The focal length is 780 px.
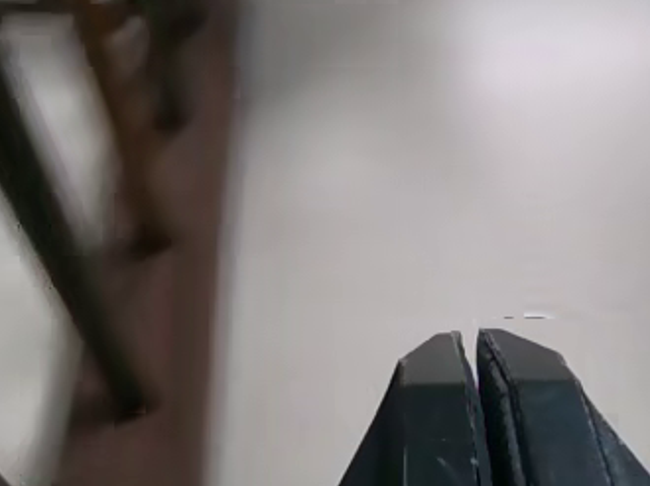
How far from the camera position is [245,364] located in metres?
0.168

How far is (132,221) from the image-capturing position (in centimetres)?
16.4

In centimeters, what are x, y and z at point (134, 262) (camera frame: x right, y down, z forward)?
(-3.9, 0.4, 16.4)

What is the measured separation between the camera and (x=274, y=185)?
203mm

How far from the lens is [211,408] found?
0.528ft

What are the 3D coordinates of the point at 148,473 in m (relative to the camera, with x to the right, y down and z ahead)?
(-0.031, 0.041, 0.137)

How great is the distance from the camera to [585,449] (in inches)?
2.62

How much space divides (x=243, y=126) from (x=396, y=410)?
0.153 meters

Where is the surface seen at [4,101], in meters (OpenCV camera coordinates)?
(-0.036, -0.016, 0.093)

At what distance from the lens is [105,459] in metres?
0.137

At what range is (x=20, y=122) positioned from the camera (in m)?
0.097

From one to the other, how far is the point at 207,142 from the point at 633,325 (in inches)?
4.38

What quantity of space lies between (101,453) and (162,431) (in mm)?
11

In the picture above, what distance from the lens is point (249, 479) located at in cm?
15.1

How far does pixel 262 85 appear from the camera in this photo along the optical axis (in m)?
0.228
